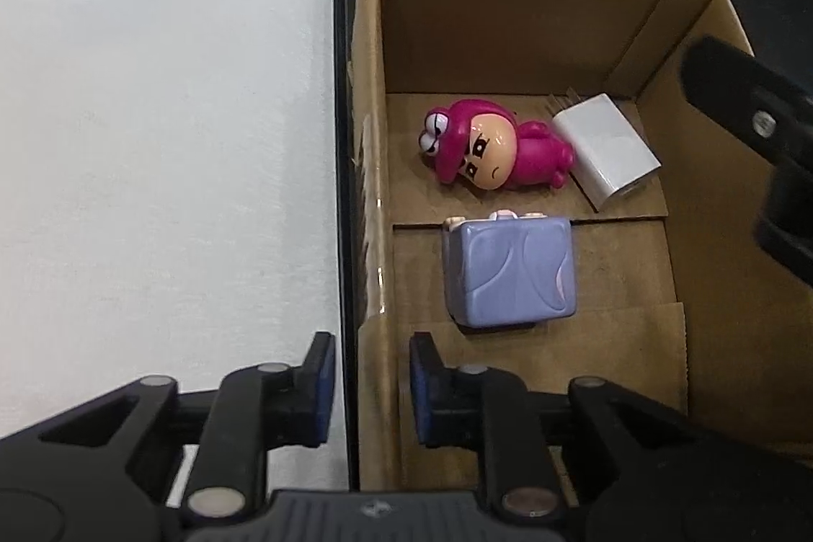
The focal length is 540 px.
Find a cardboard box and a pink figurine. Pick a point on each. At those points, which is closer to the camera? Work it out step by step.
Cardboard box: at (734, 199), depth ≈ 17.9 cm
Pink figurine: at (492, 156), depth ≈ 20.8 cm
Compare the depths: 17.9 < 20.8
Closer: cardboard box
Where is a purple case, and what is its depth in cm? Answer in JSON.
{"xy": [510, 274], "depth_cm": 18.4}
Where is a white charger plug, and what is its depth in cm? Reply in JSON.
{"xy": [607, 159], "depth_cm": 21.9}
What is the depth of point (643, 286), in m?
0.225
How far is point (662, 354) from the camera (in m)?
0.208
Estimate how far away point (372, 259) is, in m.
0.133
